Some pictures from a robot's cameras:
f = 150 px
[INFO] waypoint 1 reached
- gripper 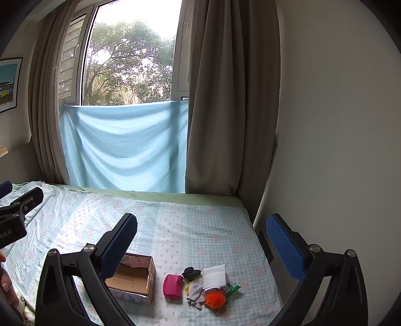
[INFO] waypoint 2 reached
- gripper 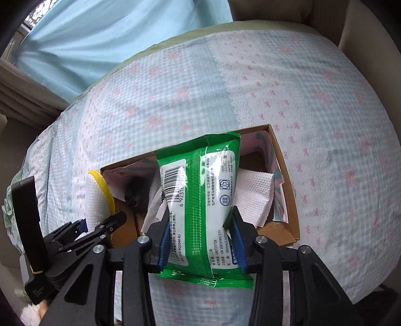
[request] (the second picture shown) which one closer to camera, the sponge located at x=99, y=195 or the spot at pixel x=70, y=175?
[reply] The sponge located at x=99, y=195
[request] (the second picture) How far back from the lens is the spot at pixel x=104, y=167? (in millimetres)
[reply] 260 mm
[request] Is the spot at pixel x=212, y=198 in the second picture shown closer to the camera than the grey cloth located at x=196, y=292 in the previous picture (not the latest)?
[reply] Yes
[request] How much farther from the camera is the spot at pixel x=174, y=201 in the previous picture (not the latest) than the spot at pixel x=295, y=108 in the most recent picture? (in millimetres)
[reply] 716 mm
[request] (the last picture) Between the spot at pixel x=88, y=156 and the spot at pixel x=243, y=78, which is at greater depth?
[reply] The spot at pixel x=88, y=156
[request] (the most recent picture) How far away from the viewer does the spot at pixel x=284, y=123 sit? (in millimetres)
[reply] 281 mm
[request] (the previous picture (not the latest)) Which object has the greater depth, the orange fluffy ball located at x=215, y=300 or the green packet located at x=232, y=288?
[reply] The green packet
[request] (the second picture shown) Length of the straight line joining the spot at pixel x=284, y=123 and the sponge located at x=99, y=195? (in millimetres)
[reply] 349 mm
